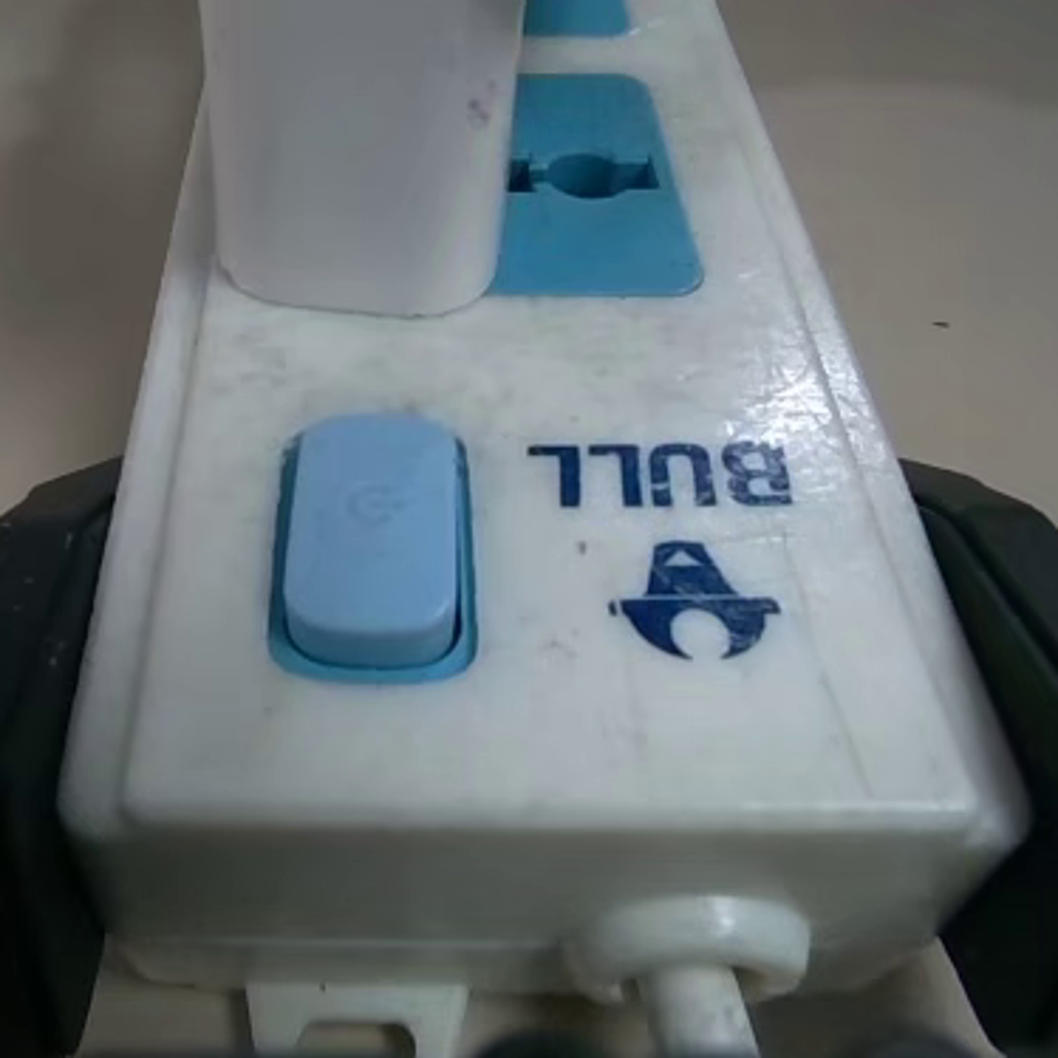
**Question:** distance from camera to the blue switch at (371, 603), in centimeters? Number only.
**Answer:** 7

